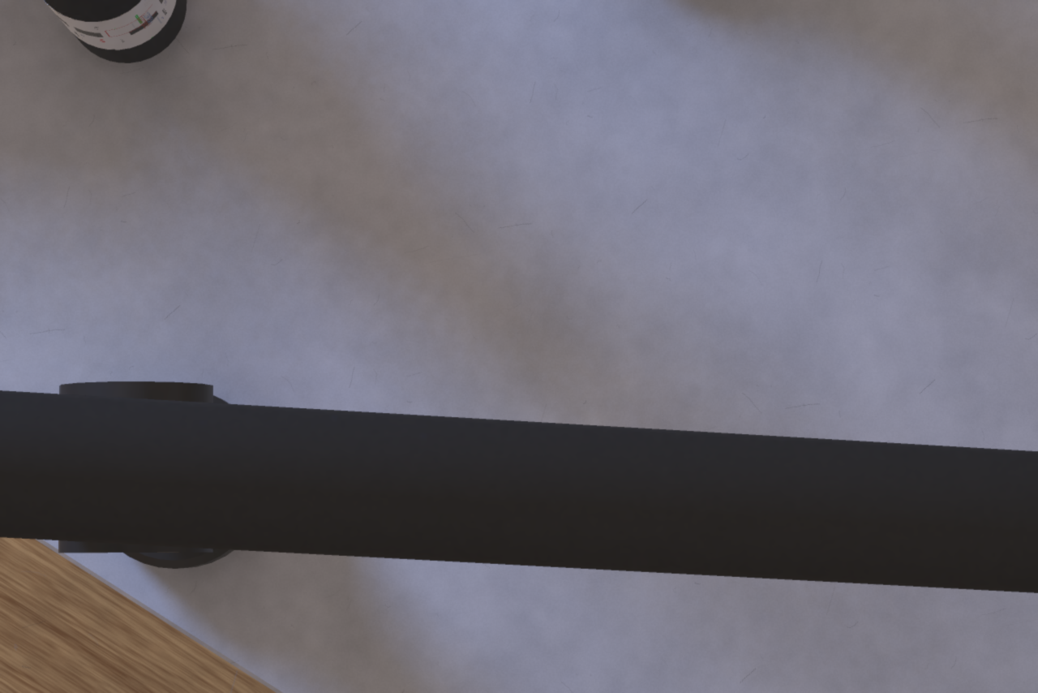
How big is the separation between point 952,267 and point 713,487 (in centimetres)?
45.5

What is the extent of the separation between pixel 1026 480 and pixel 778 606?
40.6 centimetres

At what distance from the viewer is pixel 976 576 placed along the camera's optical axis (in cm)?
106.5

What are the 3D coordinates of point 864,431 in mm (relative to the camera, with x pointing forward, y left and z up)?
(1463, -170, -42)

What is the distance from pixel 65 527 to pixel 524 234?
48.1 cm

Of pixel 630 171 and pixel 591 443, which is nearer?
pixel 591 443

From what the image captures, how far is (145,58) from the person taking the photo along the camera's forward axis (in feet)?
4.83

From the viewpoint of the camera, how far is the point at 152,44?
144.9cm

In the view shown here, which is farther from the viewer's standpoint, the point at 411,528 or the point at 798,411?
the point at 798,411

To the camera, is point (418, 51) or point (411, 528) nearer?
point (411, 528)

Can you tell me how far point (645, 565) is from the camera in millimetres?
1057

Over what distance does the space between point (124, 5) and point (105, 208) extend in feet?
0.50

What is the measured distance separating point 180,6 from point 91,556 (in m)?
0.27

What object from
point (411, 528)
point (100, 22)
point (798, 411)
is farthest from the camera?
point (798, 411)

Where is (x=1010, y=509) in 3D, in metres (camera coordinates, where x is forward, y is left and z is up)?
(1.057, -0.175, -0.058)

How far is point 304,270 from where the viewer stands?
1.47 meters

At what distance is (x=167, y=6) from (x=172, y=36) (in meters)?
0.05

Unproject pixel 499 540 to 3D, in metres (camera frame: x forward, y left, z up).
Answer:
(1.044, 0.007, -0.068)

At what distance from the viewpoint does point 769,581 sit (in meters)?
1.46

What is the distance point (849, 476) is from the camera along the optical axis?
1054 millimetres

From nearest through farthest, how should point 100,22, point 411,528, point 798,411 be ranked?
point 411,528 → point 100,22 → point 798,411

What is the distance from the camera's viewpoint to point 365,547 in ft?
3.43

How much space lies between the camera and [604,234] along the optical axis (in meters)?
1.47
